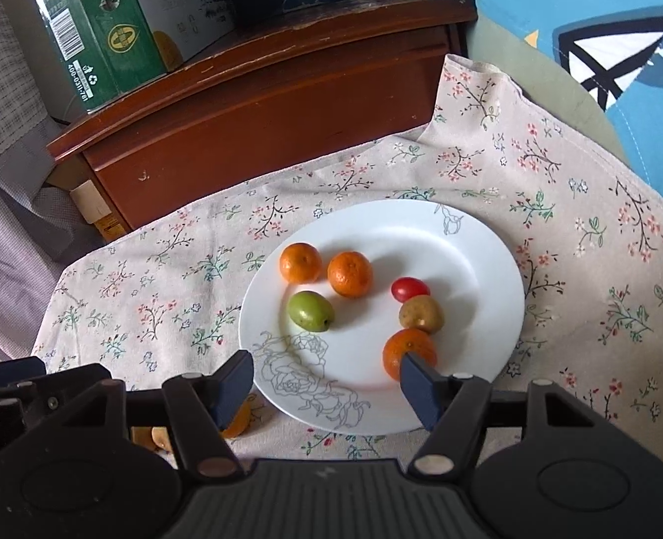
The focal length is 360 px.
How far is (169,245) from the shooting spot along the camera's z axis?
15.42 inches

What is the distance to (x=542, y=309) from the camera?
22.3 centimetres

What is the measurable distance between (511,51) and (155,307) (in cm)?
40.9

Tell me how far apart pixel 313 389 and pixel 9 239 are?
57.5cm

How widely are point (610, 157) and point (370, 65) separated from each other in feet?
0.820

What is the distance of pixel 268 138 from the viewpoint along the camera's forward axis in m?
0.381

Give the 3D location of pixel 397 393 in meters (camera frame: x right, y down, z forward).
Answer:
(0.039, 0.073, 0.206)

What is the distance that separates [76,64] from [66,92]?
519 mm

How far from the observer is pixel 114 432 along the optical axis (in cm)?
6.0

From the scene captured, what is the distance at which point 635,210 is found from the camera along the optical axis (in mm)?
171

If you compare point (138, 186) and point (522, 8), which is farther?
point (138, 186)

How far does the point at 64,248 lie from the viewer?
527 mm

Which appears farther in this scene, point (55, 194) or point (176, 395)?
point (55, 194)

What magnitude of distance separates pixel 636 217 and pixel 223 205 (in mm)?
392

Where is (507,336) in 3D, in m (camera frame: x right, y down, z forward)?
(0.108, 0.041, 0.206)

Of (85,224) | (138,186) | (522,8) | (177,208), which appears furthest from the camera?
(85,224)

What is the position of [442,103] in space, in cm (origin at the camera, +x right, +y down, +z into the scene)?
(11.7, -17.3, 34.5)

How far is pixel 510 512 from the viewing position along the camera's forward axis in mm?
42

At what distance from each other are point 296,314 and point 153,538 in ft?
0.698

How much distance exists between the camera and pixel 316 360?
0.796 ft

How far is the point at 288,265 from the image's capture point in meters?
0.278

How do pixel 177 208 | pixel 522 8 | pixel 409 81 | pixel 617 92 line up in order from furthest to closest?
pixel 177 208, pixel 409 81, pixel 522 8, pixel 617 92

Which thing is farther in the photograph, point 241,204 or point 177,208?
point 177,208
